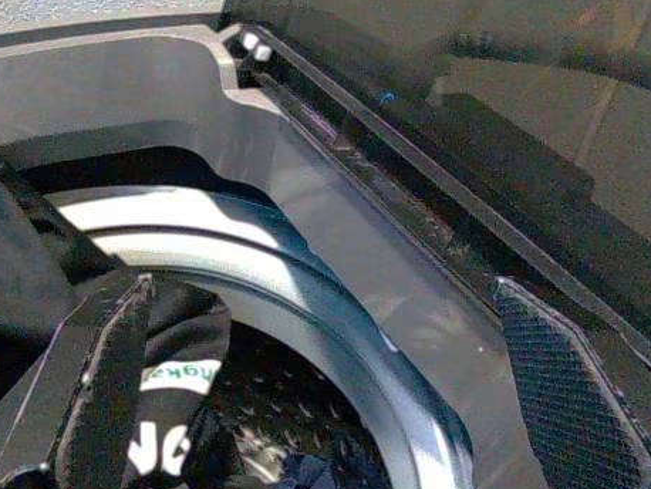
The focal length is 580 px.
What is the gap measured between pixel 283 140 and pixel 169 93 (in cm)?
8.6

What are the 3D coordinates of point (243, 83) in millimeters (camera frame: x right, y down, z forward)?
(-54, -107, 373)

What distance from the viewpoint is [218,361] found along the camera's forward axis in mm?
400

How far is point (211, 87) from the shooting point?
370 millimetres

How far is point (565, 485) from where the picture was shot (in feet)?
0.300

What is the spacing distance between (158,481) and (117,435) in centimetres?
28.6

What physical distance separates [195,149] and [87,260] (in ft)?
0.393

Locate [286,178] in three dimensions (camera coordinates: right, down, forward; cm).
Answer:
(-2.6, -4.3, 37.5)

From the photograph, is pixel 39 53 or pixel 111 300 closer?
pixel 111 300

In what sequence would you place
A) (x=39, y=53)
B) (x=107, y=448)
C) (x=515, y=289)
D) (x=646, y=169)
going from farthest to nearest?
(x=39, y=53), (x=646, y=169), (x=515, y=289), (x=107, y=448)

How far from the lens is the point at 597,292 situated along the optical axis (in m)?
0.258

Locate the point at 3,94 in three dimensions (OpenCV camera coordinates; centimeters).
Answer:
(-18.2, -8.5, 30.7)

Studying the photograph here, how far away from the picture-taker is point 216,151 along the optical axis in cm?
40.3

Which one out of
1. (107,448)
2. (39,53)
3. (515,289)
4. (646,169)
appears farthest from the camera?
(39,53)

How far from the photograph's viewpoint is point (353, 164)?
1.079ft

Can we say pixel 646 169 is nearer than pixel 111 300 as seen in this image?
No

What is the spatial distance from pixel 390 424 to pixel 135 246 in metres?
0.238

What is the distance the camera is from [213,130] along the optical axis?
0.392m

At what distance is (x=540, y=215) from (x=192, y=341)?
0.233 meters

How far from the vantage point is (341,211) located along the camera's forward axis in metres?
0.347

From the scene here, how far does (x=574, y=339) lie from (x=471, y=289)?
20.4 cm

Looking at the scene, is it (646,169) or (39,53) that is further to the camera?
(39,53)

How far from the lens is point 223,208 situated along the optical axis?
0.466 meters
